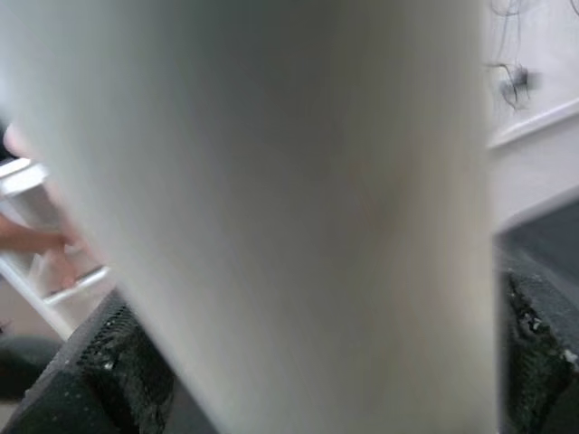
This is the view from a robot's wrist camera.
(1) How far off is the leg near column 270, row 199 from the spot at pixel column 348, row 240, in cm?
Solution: 1.5 centimetres
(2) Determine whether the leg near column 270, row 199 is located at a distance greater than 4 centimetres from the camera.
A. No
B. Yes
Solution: B
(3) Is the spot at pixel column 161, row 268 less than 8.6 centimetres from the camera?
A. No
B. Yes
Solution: B
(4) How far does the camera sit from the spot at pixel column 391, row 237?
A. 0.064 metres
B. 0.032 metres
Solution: A
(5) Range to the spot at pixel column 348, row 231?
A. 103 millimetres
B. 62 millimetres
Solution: B
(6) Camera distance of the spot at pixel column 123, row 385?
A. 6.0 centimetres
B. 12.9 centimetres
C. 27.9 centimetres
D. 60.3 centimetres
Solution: A
